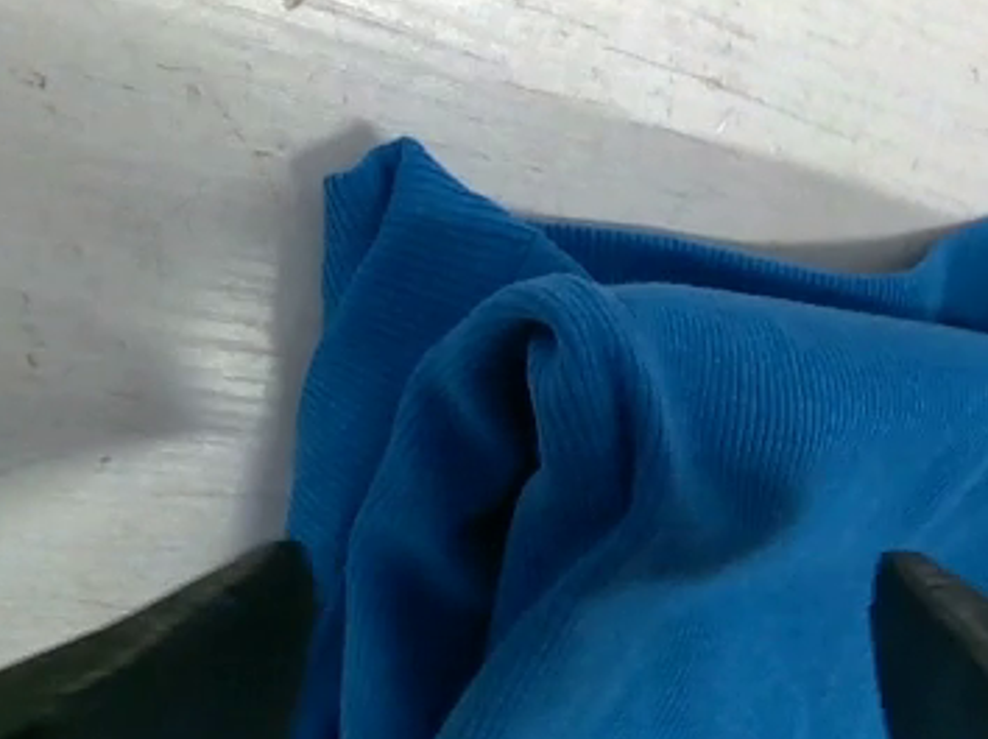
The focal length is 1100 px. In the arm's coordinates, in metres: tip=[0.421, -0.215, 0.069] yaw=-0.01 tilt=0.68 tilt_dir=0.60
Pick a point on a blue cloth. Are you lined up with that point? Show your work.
Blue cloth: at (612, 467)
Where the gripper would land if lowered vertically: (544, 533)
Offset right in the image ≈ 0.008 m
Offset up in the image ≈ 0.011 m
Image right, in the arm's axes = (cos(yaw), sin(yaw)) = (cos(-0.01), sin(-0.01)) = (1.000, -0.010)
Image up, in the arm's axes = (-sin(yaw), cos(yaw)) = (0.010, 1.000)
Move = offset right × image right + offset up × image up = 0.008 × (1.000, -0.010) + 0.011 × (0.010, 1.000) = (0.008, 0.011) m
Goal = tip + move = (0.421, -0.215) + (0.008, 0.011) = (0.429, -0.204) m
Distance to move = √(0.008² + 0.011²) = 0.014 m
Lined up (within 0.02 m)? 0.014 < 0.02, so yes
